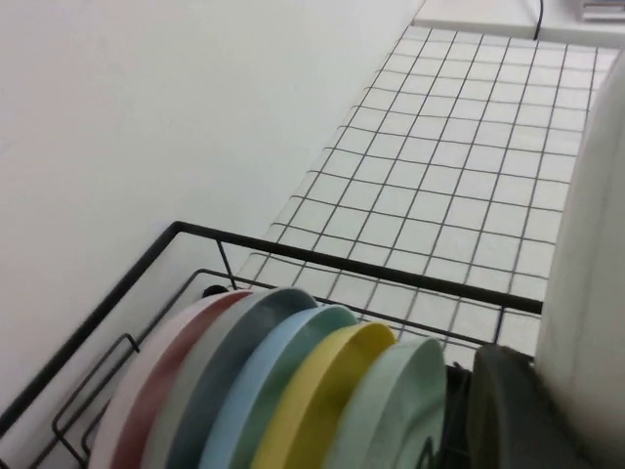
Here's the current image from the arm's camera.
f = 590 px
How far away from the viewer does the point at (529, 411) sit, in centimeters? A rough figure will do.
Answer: 9
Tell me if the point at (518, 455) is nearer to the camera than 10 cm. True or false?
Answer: True.
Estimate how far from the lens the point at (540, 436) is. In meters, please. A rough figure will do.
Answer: 0.08
